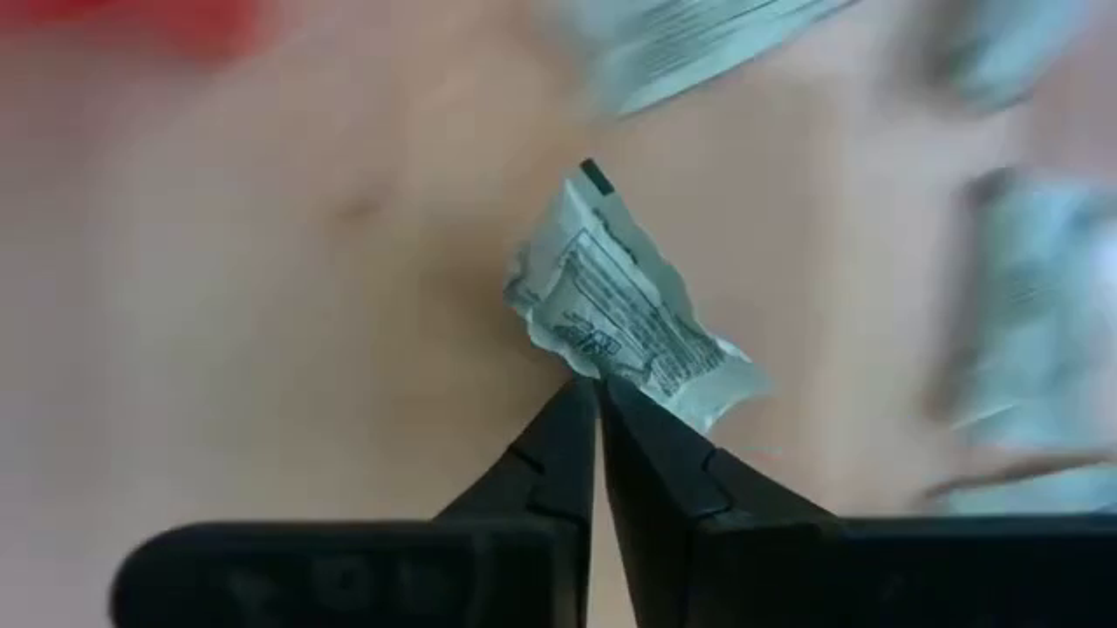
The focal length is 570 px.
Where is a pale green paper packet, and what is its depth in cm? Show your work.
Position in the image: (596, 290)
Edge pixels: (568, 362), (678, 274)
Size in pixels = √((678 - 568)² + (362 - 274)²) = 141 px
Actual size ≈ 2.6 cm
Distance = focal length · actual size / size in pixels = 570 · 2.6 / 141 = 10.5 cm
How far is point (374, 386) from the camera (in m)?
0.105
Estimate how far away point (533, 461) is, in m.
0.072
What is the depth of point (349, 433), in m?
0.105
